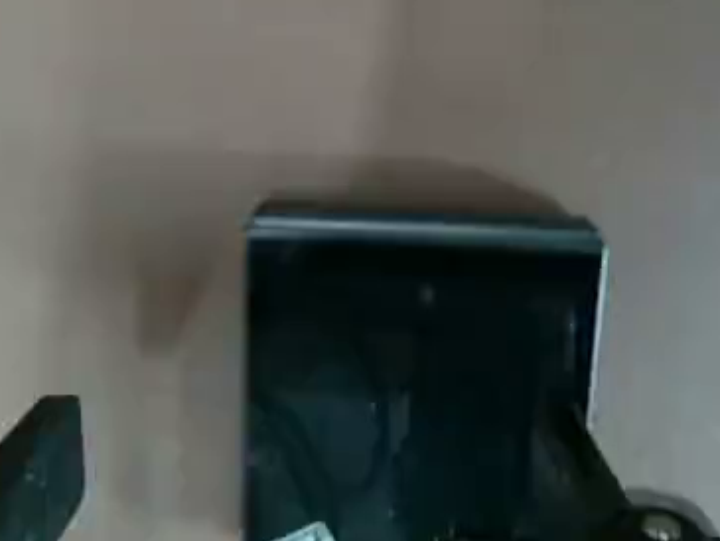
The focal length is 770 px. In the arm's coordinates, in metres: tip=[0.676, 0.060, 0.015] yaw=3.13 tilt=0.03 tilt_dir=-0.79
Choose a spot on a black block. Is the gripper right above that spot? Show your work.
Black block: pixel (397, 366)
Spot straight below the gripper: (312, 409)
Gap right in the image ≈ 0.018 m
Gap up in the image ≈ 0.010 m
Image right, in the arm's axes = (cos(yaw), sin(yaw)) = (cos(3.13), sin(3.13)) = (-1.000, 0.012)
Image up, in the arm's axes = (-sin(yaw), cos(yaw)) = (-0.012, -1.000)
Move = gap right × image right + gap up × image up = 0.018 × (-1.000, 0.012) + 0.010 × (-0.012, -1.000) = (-0.018, -0.010) m
Goal = tip + move = (0.676, 0.060) + (-0.018, -0.010) = (0.658, 0.050) m
Distance to move = √((-0.018)² + (-0.010)²) = 0.021 m
Lined up (within 0.02 m)? 0.021 ≥ 0.02, so no
